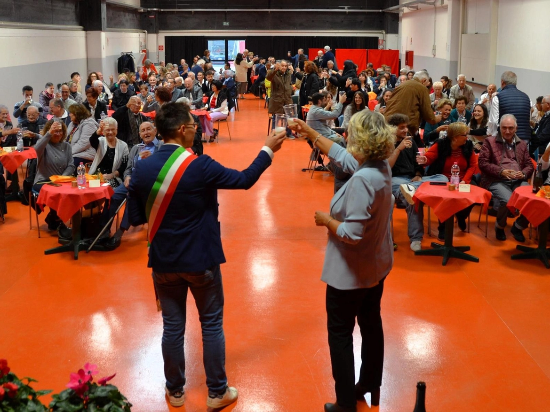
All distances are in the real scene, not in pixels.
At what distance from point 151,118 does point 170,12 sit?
58.5 ft

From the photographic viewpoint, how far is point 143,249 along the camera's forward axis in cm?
613

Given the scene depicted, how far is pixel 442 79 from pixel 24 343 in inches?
389

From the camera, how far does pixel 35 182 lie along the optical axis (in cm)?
649

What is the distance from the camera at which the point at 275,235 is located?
21.5 feet

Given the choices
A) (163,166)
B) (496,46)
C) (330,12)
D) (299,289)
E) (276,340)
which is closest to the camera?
(163,166)

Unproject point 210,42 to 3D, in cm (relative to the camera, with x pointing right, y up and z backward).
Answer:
(-258, 655, -2674)

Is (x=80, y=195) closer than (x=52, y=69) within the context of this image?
Yes

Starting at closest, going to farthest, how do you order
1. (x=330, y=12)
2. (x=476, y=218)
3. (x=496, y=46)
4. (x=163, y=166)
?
1. (x=163, y=166)
2. (x=476, y=218)
3. (x=496, y=46)
4. (x=330, y=12)

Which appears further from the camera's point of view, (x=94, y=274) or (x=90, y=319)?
(x=94, y=274)

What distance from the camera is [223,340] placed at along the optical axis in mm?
3333

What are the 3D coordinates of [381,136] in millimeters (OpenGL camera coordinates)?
(479, 312, -2949)

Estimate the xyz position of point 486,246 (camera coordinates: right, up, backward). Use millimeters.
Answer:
(1978, -384, -6111)

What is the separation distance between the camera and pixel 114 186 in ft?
20.8

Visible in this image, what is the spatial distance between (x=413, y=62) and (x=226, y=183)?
64.8 ft

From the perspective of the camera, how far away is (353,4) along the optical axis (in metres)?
25.6

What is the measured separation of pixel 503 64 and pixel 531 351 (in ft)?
34.6

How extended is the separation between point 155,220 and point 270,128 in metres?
11.3

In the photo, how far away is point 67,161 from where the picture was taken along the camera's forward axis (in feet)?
21.6

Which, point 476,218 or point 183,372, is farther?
point 476,218

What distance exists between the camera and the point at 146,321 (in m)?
4.51

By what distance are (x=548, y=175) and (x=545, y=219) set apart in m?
1.00

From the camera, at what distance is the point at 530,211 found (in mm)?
5518
